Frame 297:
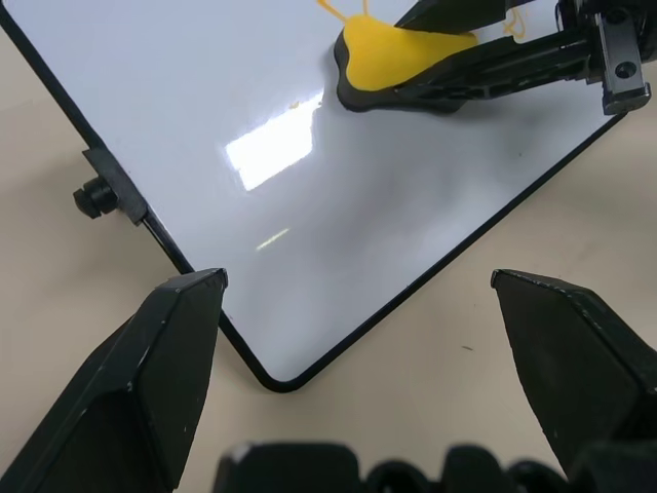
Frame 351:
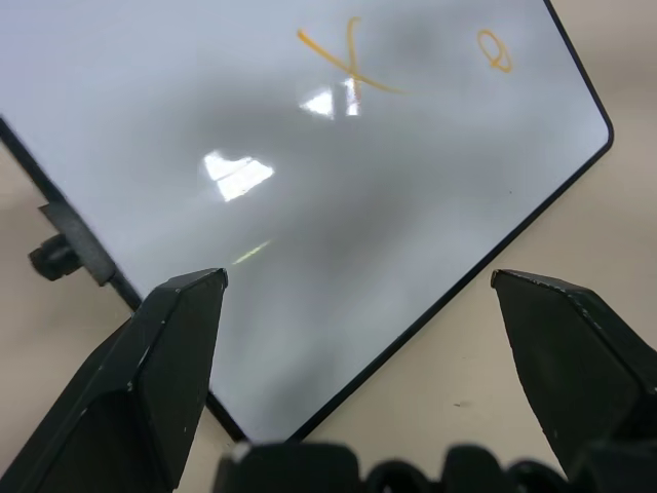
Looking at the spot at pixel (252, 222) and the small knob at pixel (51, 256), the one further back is the spot at pixel (252, 222).
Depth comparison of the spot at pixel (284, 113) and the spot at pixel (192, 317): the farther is the spot at pixel (284, 113).
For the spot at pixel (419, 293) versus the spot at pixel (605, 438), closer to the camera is the spot at pixel (605, 438).
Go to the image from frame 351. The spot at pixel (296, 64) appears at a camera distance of 17.3 centimetres.
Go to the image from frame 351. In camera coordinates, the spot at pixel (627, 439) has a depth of 6.3 centimetres.
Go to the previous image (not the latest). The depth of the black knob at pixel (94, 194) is 13.6 centimetres.
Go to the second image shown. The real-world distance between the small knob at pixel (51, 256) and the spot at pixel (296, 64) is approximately 11.9 centimetres.
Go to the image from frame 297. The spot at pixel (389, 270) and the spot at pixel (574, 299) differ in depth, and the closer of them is the spot at pixel (574, 299).
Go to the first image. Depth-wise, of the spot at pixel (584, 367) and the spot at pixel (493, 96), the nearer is the spot at pixel (584, 367).
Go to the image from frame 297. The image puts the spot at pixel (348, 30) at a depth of 17.6 centimetres.
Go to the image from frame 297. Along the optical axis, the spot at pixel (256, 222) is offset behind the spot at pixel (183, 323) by 9.0 centimetres.
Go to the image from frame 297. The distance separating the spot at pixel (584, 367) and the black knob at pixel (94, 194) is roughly 14.6 centimetres.
